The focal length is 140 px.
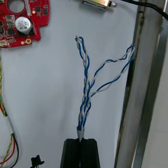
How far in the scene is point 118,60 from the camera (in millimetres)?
168

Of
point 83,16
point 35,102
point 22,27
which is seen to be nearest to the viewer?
point 22,27

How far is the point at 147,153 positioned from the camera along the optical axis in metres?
0.198

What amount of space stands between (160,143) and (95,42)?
0.532 ft

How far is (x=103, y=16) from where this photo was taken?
0.157m

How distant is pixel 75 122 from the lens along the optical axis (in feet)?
0.601

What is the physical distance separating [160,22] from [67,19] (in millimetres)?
99

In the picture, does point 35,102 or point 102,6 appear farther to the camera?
point 35,102

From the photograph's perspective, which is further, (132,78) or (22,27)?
(132,78)

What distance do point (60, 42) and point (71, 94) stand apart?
0.213ft

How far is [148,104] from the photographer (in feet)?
0.492

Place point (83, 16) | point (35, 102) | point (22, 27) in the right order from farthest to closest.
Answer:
point (35, 102) → point (83, 16) → point (22, 27)

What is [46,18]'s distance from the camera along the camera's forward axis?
0.504 ft

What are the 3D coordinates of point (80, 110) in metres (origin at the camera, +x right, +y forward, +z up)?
(-0.005, 0.179, -0.033)

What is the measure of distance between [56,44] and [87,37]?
38 millimetres

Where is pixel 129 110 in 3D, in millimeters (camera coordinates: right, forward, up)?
(57, 176, -32)

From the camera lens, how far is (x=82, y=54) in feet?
0.542

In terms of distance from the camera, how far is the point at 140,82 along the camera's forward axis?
159 mm

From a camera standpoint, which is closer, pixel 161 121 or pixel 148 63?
pixel 148 63

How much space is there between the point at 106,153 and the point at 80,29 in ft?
0.545

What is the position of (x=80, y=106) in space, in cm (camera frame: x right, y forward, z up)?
(-0.5, 17.9, -2.8)

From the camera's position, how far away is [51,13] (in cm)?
15.5

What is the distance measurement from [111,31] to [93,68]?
0.048 metres
